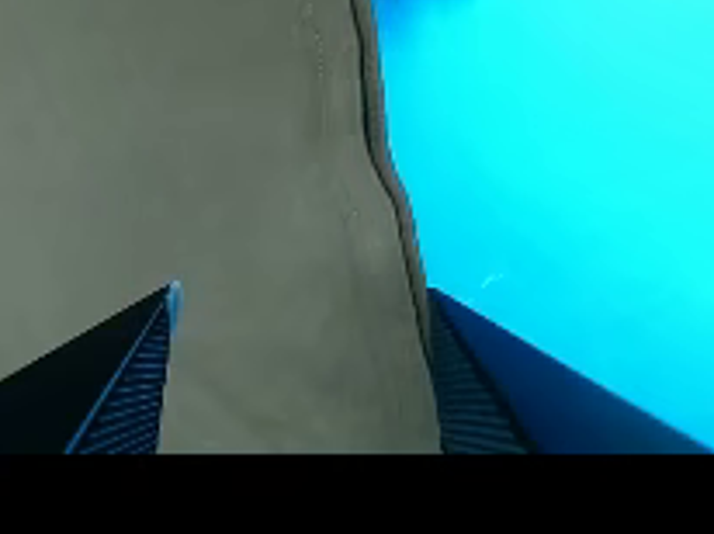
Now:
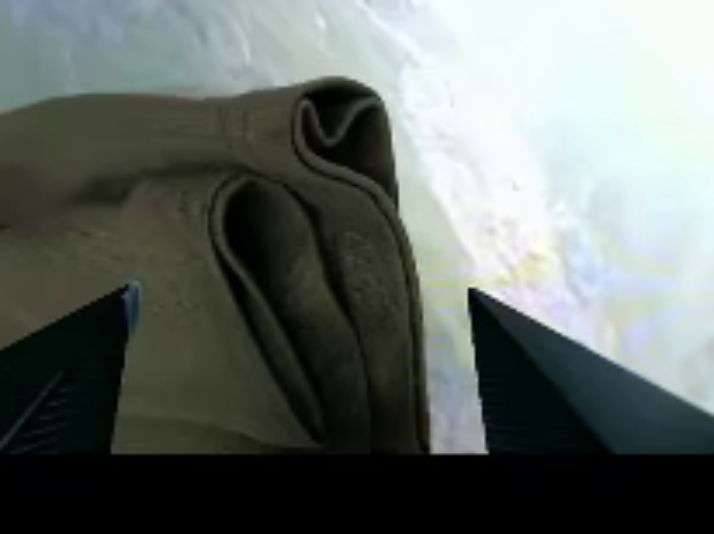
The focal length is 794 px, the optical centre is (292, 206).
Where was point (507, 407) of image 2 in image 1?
on the gripper
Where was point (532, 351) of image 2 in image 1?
on the gripper
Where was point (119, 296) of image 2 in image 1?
on the gripper
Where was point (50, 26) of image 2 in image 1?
out of view
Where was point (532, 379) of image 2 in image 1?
on the gripper
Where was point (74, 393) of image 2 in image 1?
on the gripper
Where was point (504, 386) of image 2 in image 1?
on the gripper
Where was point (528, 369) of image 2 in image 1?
on the gripper
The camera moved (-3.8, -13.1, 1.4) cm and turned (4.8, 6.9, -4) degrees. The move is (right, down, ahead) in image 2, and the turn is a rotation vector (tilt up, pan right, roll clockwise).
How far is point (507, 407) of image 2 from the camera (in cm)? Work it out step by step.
In image 1: it moves with the camera, so can't triangulate
Depth by eye: about 16.8 cm
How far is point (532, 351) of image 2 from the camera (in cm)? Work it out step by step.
In image 1: it moves with the camera, so can't triangulate
Depth by eye: about 16.6 cm
